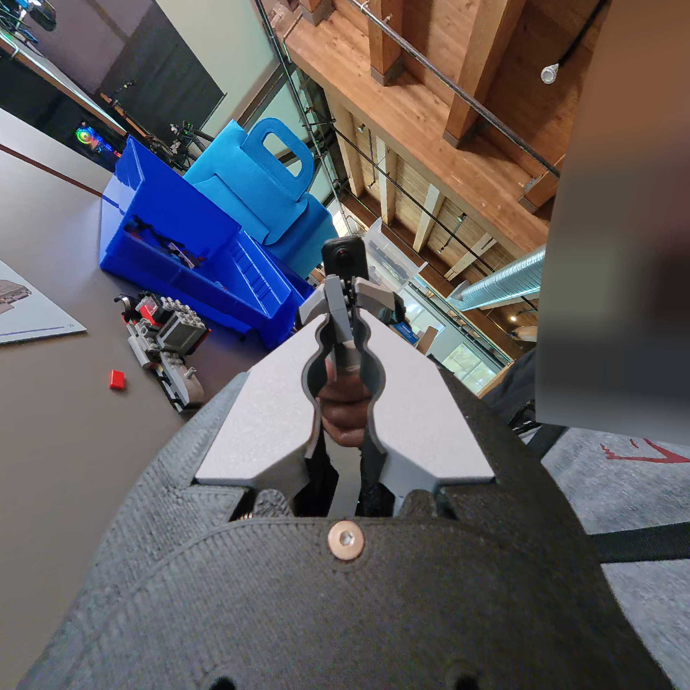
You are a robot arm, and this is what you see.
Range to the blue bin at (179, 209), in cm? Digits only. 52.1
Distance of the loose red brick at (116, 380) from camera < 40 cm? yes
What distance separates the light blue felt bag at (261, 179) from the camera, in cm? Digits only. 65.3
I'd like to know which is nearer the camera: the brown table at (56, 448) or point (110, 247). brown table at (56, 448)
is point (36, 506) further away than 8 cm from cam yes
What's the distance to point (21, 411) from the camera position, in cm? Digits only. 14.9
